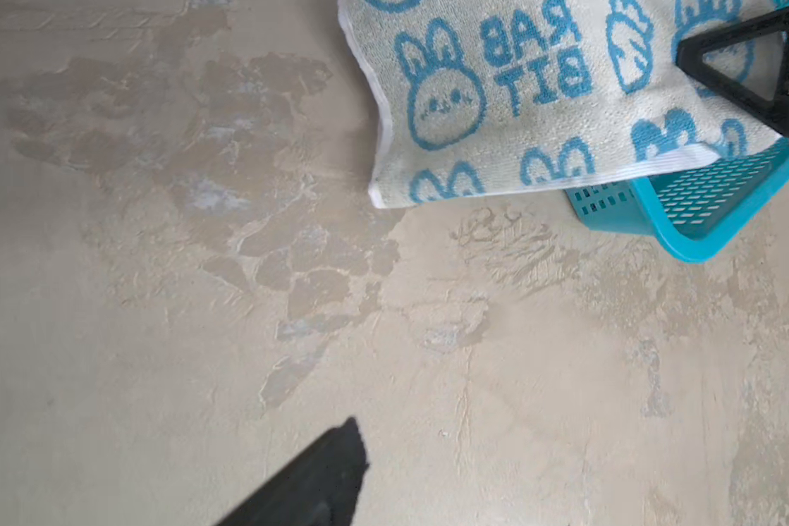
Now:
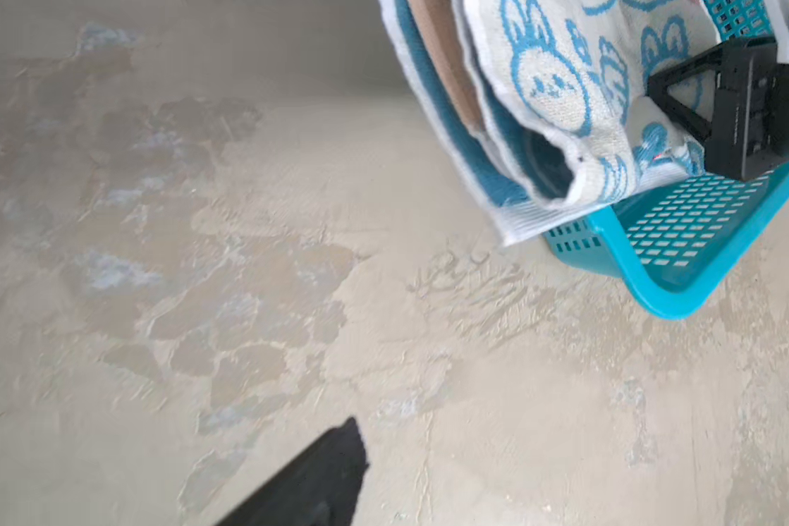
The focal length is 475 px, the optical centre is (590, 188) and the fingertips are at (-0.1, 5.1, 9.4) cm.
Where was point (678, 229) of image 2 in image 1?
[695, 196]
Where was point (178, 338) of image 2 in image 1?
[262, 257]
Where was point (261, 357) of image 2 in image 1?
[328, 281]
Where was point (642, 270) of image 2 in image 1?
[668, 221]
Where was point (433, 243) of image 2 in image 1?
[473, 199]
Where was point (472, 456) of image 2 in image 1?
[505, 389]
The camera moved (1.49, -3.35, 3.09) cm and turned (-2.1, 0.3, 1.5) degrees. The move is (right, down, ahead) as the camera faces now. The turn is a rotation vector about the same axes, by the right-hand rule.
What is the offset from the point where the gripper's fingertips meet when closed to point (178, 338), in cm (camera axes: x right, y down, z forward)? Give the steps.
Same point in image 1: (262, 257)
Lens distortion: small
Without the rotation = (262, 257) rotated by (2.1, -0.3, -1.5) degrees = (262, 248)
Parallax in y = 248 − 338 = -90 px
Pixels from centre = 248 − 188 = 60 px
Depth = (focal length × move down − pixels from centre × move ahead) ÷ parallax = (475 × (-3.35) − 60 × 3.09) ÷ (-90) = (-1591.25 − 185.4) ÷ (-90) = -1776.65 ÷ (-90) = 19.7 cm
Right of the camera ≈ -17.1 cm
Down from the camera ≈ 5.9 cm
From the fingertips = (right, down, depth) − fingertips = (-17.1, 5.9, 19.7) − (-0.1, 5.1, 9.4) = (-17.0, 0.8, 10.3) cm
If I closed now, would that point be between the fingertips? no
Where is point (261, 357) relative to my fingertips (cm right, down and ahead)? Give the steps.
Same point in image 1: (328, 281)
Lens distortion: small
Without the rotation = (328, 281) rotated by (2.1, -0.3, -1.5) degrees = (329, 270)
Parallax in y = 270 − 357 = -87 px
Pixels from centre = 270 − 188 = 82 px
Depth = (focal length × move down − pixels from centre × move ahead) ÷ parallax = (475 × (-3.35) − 82 × 3.09) ÷ (-87) = (-1591.25 − 253.38) ÷ (-87) = -1844.63 ÷ (-87) = 21.2 cm
Right of the camera ≈ -14.7 cm
Down from the camera ≈ 7.1 cm
From the fingertips = (right, down, depth) − fingertips = (-14.7, 7.1, 21.2) − (-0.1, 5.1, 9.4) = (-14.6, 2.0, 11.8) cm
If I closed now, would that point be between the fingertips? no
